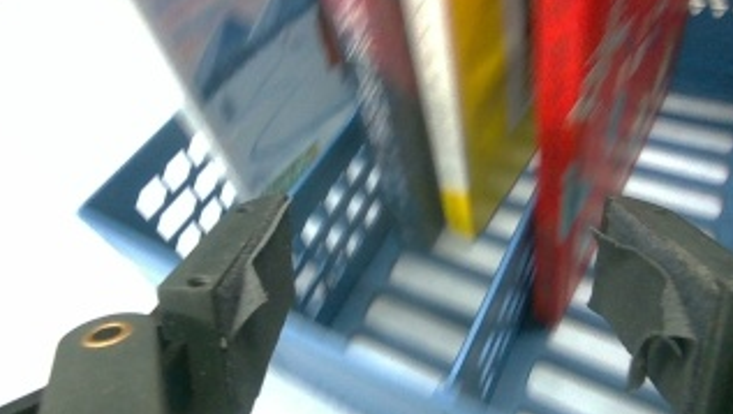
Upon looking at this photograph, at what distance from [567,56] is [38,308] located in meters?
0.312

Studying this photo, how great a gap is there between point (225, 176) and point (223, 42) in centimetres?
6.7

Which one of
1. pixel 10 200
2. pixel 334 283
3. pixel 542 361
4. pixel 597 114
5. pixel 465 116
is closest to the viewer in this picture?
pixel 597 114

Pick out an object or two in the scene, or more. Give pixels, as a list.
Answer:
- red book (604, 89)

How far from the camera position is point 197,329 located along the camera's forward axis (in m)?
0.070

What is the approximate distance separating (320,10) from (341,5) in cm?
10.3

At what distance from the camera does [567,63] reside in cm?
13.1

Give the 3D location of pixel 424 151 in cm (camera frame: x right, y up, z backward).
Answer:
(2.5, 2.4, -21.5)

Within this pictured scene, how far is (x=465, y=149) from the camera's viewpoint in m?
0.209

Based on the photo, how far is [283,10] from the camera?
0.763ft

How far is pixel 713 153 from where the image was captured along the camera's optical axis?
0.855 feet

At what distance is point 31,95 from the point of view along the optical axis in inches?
17.25

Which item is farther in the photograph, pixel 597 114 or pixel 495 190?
pixel 495 190

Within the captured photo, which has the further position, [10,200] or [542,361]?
[10,200]

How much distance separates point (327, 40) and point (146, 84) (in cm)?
21.8

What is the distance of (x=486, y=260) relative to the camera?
255 millimetres

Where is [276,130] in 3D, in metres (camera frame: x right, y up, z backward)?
(-0.046, 0.039, -0.261)

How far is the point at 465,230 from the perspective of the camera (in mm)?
255
